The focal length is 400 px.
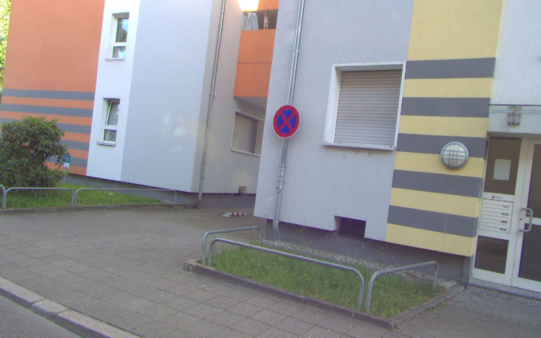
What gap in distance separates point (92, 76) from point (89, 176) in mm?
3336

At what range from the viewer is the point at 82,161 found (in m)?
14.2

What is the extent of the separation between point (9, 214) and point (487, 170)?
8929mm

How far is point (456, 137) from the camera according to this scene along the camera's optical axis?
5752mm

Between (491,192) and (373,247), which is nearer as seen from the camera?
(491,192)

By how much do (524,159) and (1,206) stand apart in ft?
32.1

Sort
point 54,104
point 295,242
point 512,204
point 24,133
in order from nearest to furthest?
point 512,204 → point 295,242 → point 24,133 → point 54,104

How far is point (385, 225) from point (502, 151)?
2023mm

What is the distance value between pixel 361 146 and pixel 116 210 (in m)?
6.55

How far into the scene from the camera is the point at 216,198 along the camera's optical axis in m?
13.4

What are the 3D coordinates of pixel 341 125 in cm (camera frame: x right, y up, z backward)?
(128, 75, -710)

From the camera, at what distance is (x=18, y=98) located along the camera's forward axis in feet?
53.0

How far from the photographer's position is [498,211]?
18.9ft

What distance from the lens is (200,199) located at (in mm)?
12154

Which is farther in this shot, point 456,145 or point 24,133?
point 24,133

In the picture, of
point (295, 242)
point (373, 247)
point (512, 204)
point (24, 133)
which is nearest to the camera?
point (512, 204)

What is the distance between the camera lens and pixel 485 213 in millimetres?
5862

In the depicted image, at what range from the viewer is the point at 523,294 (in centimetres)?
525

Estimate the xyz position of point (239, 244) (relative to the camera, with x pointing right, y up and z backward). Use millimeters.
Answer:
(-584, -1376, -7494)

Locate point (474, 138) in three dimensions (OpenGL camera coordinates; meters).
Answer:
(2.96, 0.42, -5.62)

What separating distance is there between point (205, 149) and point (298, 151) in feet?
18.4

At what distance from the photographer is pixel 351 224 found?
22.5 feet

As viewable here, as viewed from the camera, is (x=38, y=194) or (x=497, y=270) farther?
(x=38, y=194)
